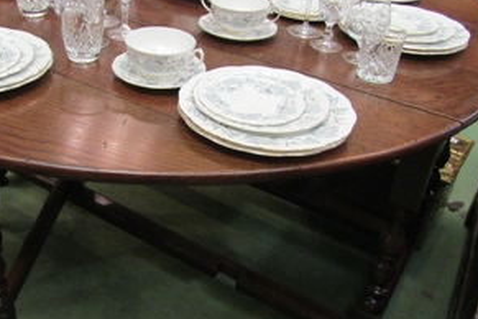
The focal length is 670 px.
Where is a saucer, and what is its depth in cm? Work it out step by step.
Position in the image: (153, 84)
Edge pixels: (114, 71), (201, 73)
Size in pixels = √((201 − 114)² + (73 − 71)²) = 87 px
Actual size ≈ 14.5 cm
Depth = focal length × actual size ÷ size in pixels = 670 × 14.5 ÷ 87 = 111.7 cm
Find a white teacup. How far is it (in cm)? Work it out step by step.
Position in the image: (161, 51)
Edge pixels: (125, 50), (204, 55)
Size in pixels = √((204 − 125)² + (55 − 50)²) = 79 px
Actual size ≈ 12.8 cm
Depth = focal length × actual size ÷ size in pixels = 670 × 12.8 ÷ 79 = 108.6 cm
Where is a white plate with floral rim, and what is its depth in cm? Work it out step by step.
Position in the image: (271, 142)
Edge pixels: (186, 124), (350, 132)
Size in pixels = √((350 − 186)² + (132 − 124)²) = 164 px
Actual size ≈ 23.7 cm
Depth = focal length × actual size ÷ size in pixels = 670 × 23.7 ÷ 164 = 96.8 cm
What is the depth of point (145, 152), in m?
0.958
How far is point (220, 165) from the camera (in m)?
0.939
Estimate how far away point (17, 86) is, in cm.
105.7
